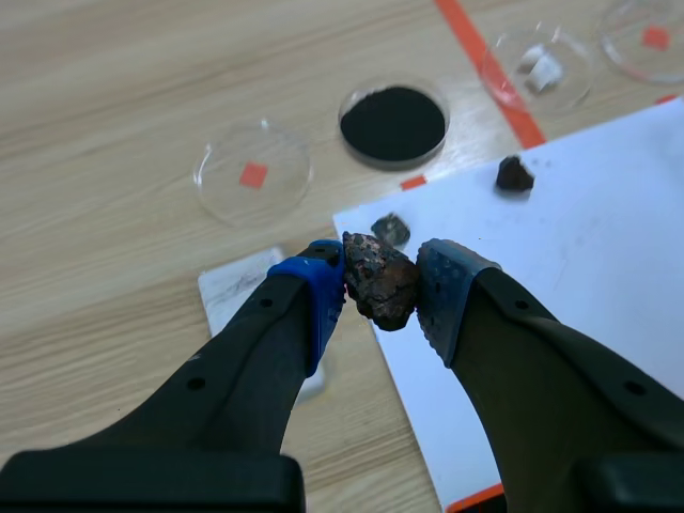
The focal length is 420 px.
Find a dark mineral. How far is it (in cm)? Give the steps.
Location: (381, 278)
Opposite edges: (381, 242), (381, 328)
Size in pixels = 328 - 242 = 86 px
Actual size ~ 2.8 cm
Depth = focal length * actual size / size in pixels = 420 * 2.8 / 86 = 13.7 cm
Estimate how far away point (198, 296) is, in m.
0.300
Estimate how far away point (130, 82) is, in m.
0.378
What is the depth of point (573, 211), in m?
0.304
